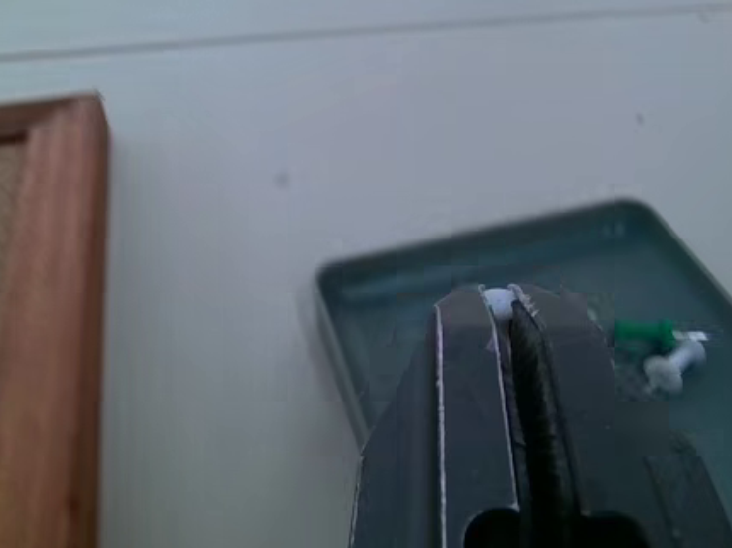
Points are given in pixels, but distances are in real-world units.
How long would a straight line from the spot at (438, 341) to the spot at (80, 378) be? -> approximately 9.2cm
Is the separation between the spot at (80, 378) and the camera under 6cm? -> no
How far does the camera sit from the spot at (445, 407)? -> approximately 6.5cm
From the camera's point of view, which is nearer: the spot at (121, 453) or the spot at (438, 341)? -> the spot at (438, 341)
